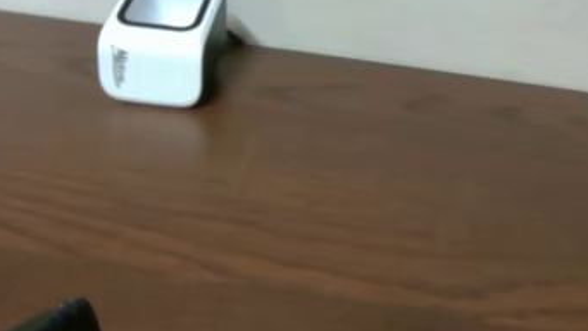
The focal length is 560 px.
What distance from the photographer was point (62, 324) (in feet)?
0.298

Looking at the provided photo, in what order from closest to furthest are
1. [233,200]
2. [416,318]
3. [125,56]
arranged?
1. [416,318]
2. [233,200]
3. [125,56]

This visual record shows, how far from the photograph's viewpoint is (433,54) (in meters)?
0.586

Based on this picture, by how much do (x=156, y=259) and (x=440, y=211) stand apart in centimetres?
19.1

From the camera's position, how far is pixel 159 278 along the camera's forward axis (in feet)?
1.102

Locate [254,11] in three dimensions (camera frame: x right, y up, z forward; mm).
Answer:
(-40, 166, 607)

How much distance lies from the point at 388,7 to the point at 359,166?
8.62 inches

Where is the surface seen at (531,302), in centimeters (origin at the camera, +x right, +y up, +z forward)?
(14.2, -8.2, 32.0)

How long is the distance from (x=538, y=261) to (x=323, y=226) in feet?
0.471

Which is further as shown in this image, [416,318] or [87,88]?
[87,88]

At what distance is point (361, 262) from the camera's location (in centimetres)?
34.7

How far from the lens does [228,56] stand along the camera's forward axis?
0.600 m

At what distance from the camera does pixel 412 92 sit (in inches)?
21.56

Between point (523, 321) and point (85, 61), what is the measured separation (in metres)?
0.467

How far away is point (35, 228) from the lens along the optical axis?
370 millimetres

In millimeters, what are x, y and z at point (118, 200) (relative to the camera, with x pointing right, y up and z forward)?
(-115, -23, 394)

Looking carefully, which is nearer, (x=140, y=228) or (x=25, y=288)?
(x=25, y=288)

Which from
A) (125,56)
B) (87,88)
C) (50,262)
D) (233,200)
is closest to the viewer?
(50,262)

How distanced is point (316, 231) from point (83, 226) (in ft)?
0.476

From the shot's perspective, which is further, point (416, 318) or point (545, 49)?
point (545, 49)

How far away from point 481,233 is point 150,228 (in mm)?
218

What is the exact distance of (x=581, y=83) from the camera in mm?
564

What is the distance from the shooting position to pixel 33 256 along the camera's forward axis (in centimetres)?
35.0
